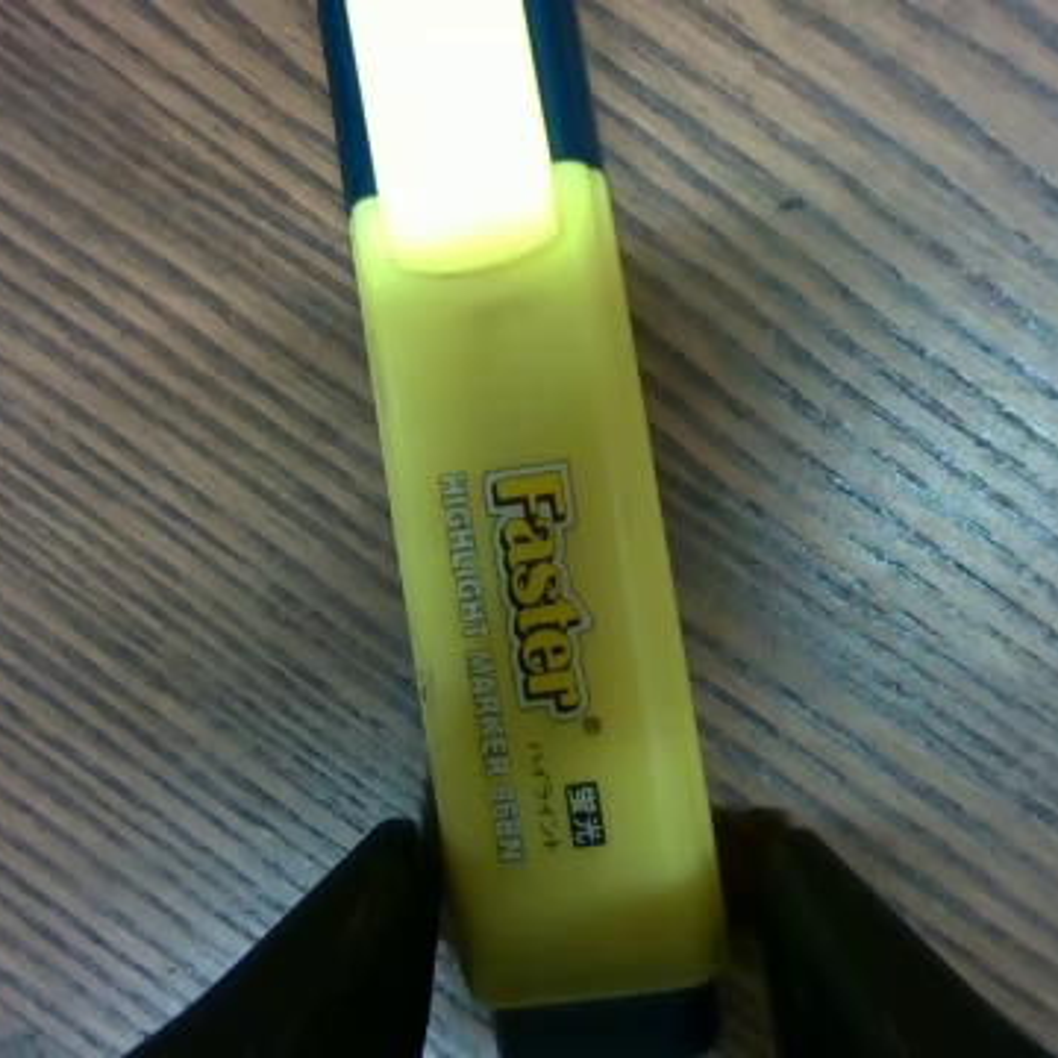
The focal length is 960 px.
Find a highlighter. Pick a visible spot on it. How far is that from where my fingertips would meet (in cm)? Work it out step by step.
Where the fingertips would meet: pixel (604, 874), depth ≈ 9.5 cm
Highlighter: pixel (486, 254), depth ≈ 8.1 cm
Ahead = object depth - fingertip depth = 8.1 - 9.5 = -1.4 cm
Right of the fingertips ≈ -1.0 cm
Down from the fingertips ≈ -5.8 cm
Total distance = √(ahead² + right² + down²) = √((-1.4)² + (-1.0)² + (-5.8)²) = 6.0 cm
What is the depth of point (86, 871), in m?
0.10
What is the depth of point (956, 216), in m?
0.10
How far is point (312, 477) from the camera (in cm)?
10.0
